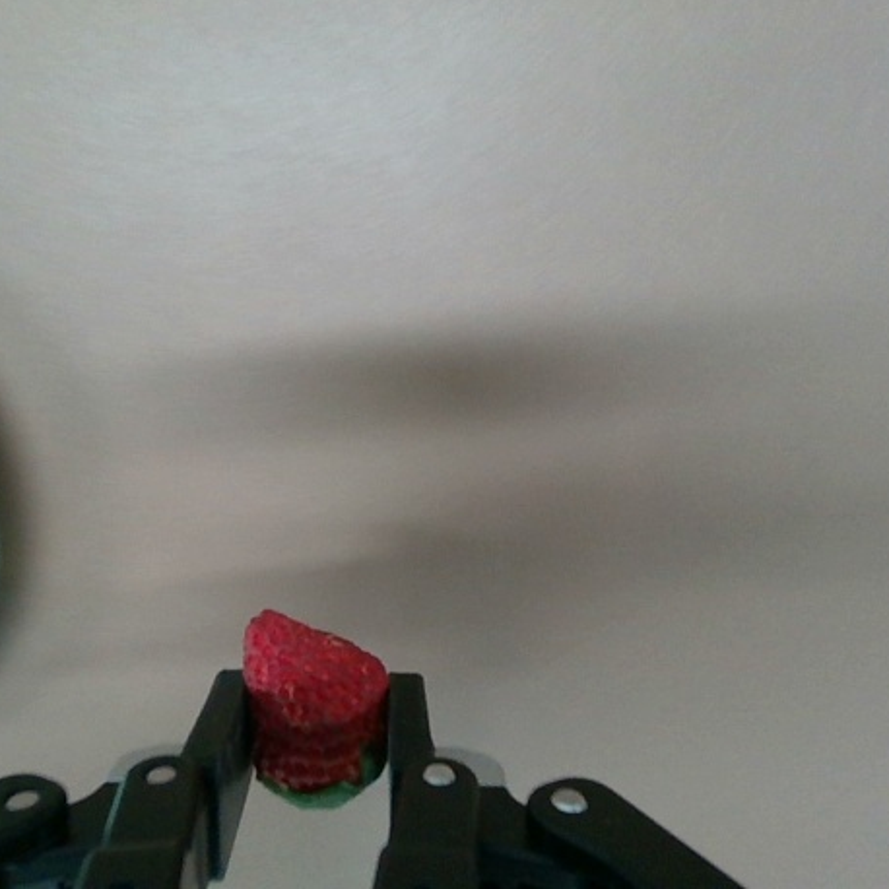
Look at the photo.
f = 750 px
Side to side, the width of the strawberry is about 2.6 cm.
